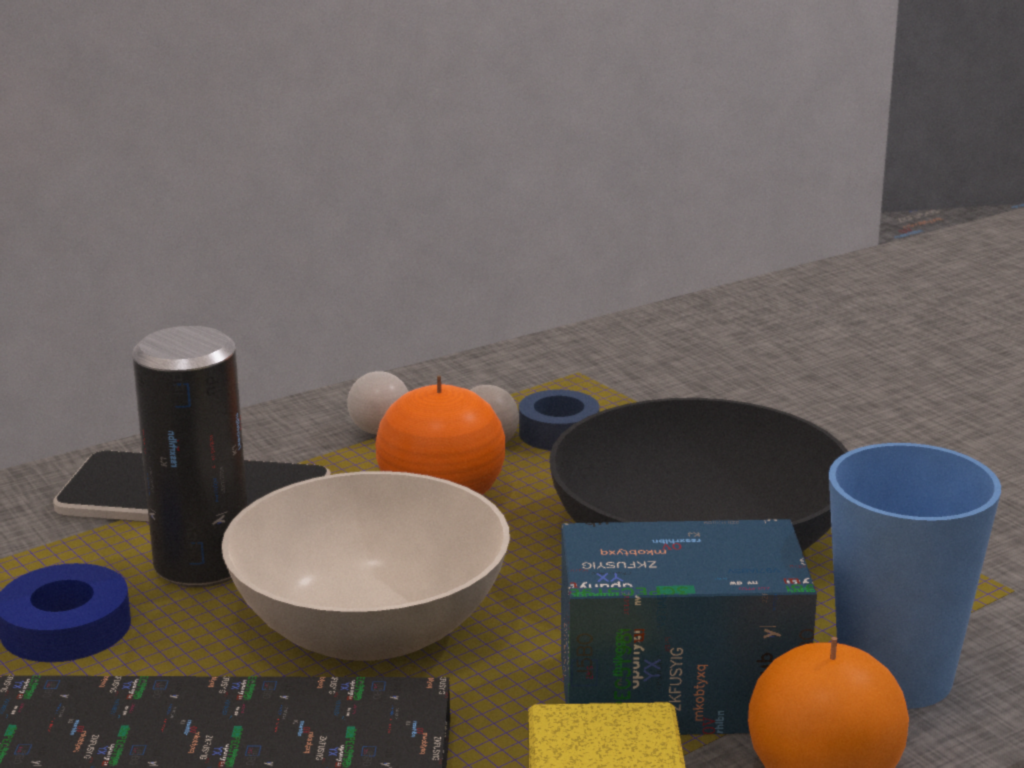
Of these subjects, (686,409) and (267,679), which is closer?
(267,679)

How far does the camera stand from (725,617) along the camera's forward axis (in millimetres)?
813

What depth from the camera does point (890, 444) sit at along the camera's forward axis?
87.3 centimetres

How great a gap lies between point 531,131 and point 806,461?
0.56m

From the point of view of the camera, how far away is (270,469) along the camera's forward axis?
3.525 feet

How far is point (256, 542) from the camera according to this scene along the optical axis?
0.94 m

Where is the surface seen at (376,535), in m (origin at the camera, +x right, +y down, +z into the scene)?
(-0.073, 0.082, 0.971)

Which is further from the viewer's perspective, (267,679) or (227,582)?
(227,582)

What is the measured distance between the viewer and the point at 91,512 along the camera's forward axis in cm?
103.4

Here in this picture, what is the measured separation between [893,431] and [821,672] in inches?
15.38

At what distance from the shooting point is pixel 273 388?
4.770 feet

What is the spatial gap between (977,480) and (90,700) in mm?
428

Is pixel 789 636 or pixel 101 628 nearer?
pixel 789 636

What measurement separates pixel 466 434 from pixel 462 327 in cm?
53.5

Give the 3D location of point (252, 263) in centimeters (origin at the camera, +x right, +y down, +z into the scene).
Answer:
(-20.3, -9.4, 140.3)

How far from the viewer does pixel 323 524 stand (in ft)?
3.17

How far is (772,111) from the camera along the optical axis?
5.407ft
